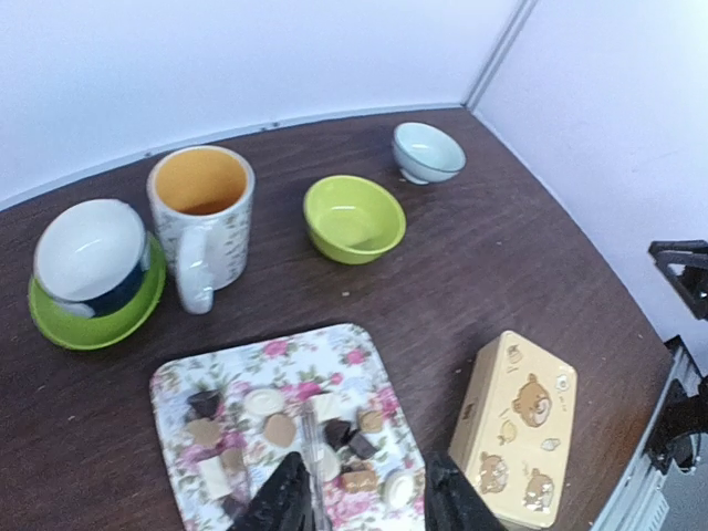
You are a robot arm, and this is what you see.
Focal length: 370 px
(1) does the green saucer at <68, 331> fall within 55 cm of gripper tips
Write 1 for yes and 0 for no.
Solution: 1
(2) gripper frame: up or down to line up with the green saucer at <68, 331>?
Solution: It's down.
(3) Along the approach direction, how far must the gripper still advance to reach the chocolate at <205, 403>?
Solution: Around 5.8 in forward.
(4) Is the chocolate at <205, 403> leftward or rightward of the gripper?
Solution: Looks like left.
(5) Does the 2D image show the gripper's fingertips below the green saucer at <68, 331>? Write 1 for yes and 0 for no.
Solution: 1.
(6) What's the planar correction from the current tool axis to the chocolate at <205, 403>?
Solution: Move the gripper 5.3 in left and 4.9 in down.
